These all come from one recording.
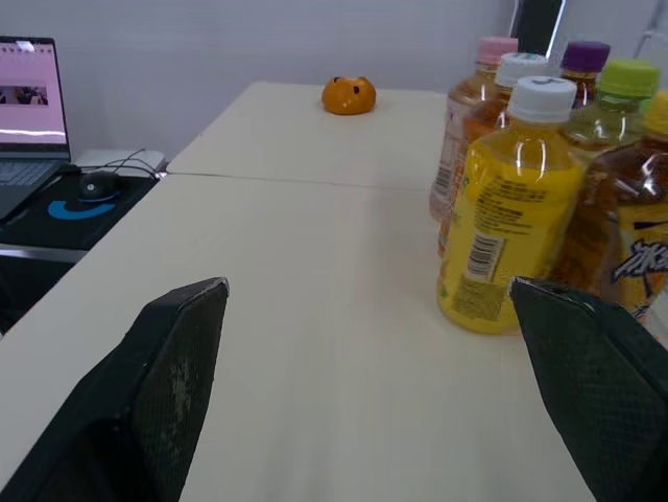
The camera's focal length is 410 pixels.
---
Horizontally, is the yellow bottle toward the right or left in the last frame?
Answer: right
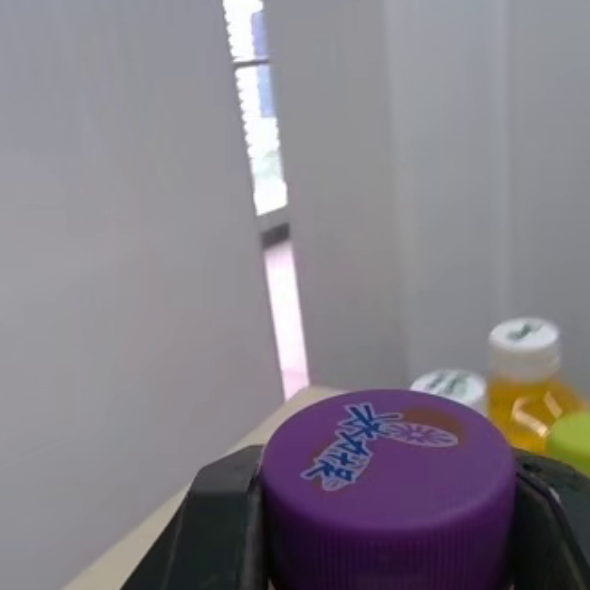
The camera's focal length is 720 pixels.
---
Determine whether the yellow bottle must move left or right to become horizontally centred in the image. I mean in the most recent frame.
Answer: left
